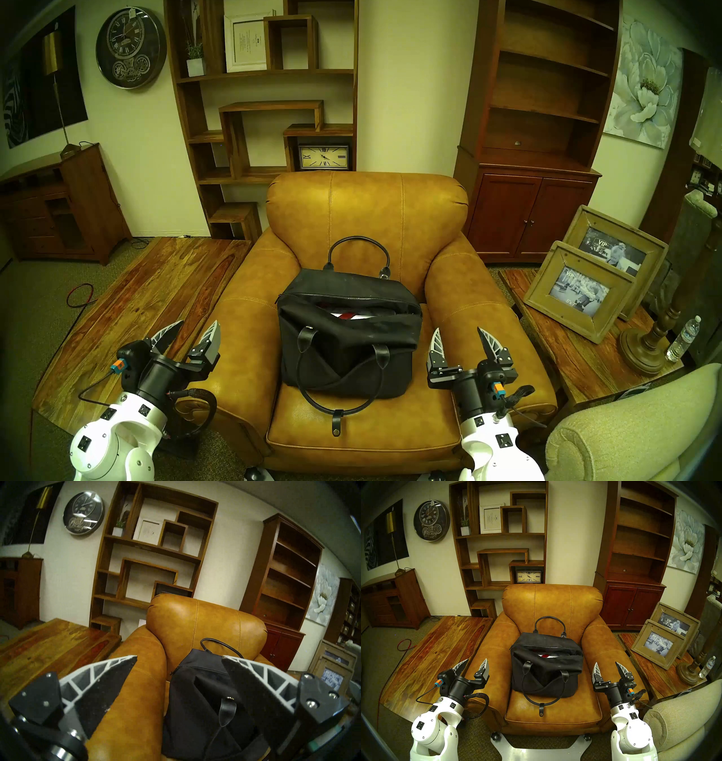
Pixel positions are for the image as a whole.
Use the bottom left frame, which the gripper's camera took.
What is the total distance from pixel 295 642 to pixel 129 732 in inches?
88.15

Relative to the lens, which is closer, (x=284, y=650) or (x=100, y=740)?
(x=100, y=740)

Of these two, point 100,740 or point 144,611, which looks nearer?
point 100,740

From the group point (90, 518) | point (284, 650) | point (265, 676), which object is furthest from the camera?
point (284, 650)

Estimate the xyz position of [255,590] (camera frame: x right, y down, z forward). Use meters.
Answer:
(0.952, -0.370, 1.645)

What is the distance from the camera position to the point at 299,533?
1.39 metres

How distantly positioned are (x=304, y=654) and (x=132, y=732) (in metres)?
3.32

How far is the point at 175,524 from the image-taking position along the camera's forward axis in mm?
1346

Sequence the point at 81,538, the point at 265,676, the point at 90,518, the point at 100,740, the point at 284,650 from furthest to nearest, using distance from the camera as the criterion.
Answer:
the point at 284,650 → the point at 81,538 → the point at 90,518 → the point at 100,740 → the point at 265,676

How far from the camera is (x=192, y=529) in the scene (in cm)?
161.4

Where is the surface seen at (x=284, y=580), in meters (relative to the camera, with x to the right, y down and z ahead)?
(1.539, -0.583, 1.812)

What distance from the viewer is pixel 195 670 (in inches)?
15.25

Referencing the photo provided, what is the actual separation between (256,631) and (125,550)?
1690 mm

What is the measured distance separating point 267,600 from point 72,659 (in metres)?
2.31

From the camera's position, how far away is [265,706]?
0.07m

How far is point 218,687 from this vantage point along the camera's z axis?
0.33 metres

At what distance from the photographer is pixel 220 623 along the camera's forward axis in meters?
0.82

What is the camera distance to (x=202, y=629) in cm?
78.4

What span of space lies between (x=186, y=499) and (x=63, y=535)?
5.462ft

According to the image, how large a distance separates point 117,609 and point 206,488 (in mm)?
1968

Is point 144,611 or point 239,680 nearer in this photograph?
point 239,680

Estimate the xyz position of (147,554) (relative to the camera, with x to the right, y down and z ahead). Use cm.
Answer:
(-40.4, -81.7, 165.9)

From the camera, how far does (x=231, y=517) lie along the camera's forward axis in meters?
1.59
